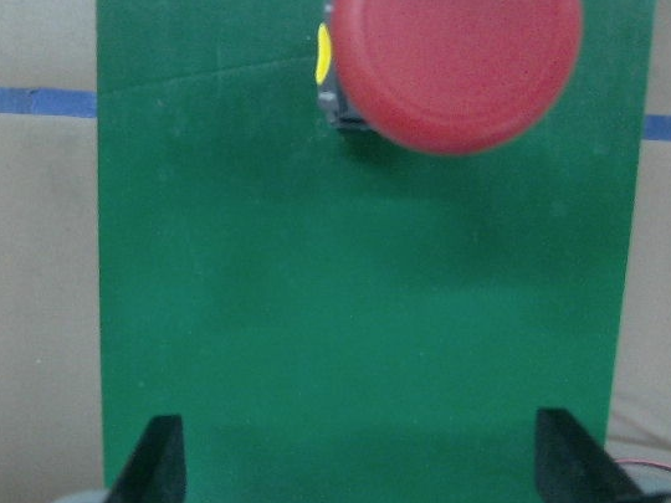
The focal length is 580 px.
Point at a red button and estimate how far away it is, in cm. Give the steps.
Pixel: (457, 10)
Edge pixels: (332, 36), (580, 36)
Apparent span = 580 − 332 = 248 px
Real span ≈ 4.6 cm
Distance from the camera = focal length × real span ÷ apparent span = 580 × 4.6 ÷ 248 = 10.8 cm
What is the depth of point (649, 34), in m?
0.155
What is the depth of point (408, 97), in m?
0.104
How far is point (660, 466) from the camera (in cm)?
24.8
